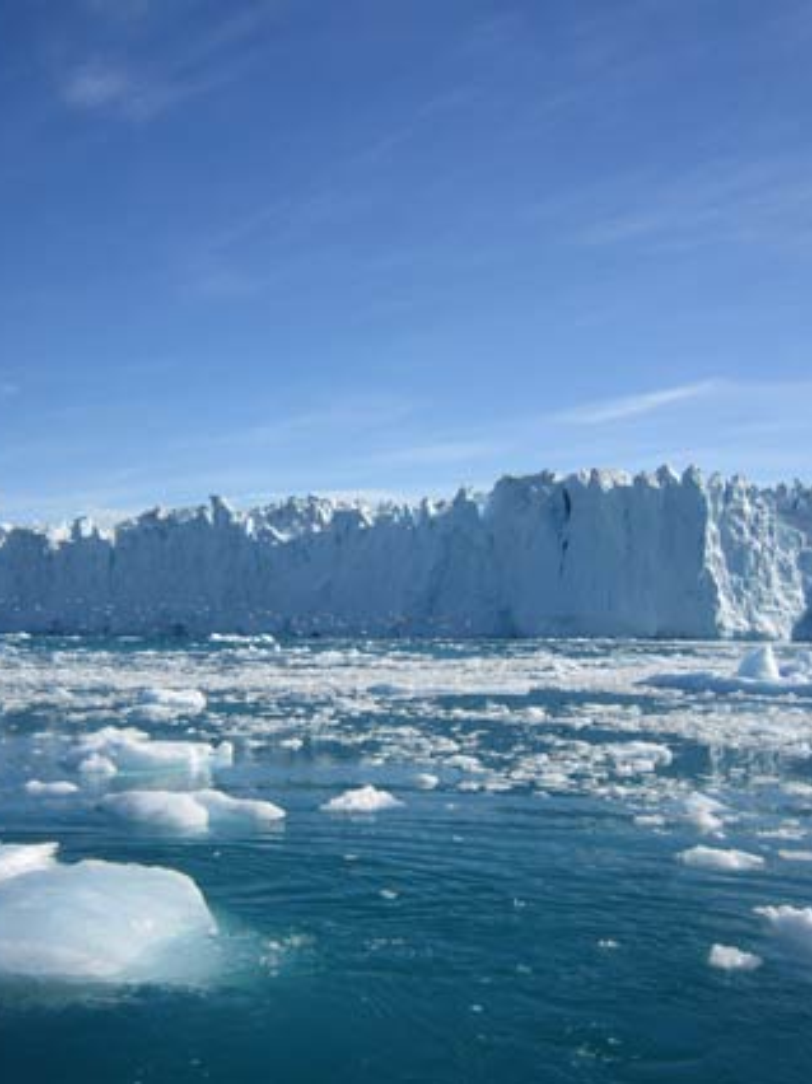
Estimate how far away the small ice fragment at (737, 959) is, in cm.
552.3
